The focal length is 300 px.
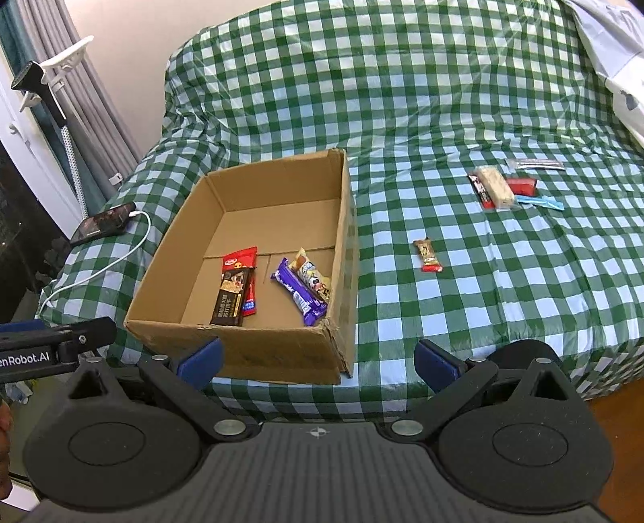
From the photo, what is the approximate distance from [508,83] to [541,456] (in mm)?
869

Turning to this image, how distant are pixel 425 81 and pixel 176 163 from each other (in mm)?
635

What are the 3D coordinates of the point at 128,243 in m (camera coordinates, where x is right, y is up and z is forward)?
(-0.331, 0.045, 0.448)

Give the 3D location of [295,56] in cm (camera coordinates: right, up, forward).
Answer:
(-5.9, 53.5, 62.3)

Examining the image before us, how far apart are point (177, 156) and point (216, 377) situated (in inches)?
20.23

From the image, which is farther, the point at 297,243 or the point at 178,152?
the point at 178,152

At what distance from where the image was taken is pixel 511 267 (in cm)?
39.1

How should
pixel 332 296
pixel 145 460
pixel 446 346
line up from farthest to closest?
pixel 446 346 > pixel 332 296 > pixel 145 460

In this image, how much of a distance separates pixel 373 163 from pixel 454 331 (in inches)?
17.23

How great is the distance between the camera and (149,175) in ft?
1.865

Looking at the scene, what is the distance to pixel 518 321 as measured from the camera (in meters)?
0.329

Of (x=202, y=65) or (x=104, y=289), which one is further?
(x=202, y=65)

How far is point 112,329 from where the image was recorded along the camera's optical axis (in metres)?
0.163

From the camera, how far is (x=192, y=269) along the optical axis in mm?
495

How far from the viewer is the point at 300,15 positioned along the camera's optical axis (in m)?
0.552

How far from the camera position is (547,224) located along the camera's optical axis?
42.0 cm

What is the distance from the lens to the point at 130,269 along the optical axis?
43.4 centimetres
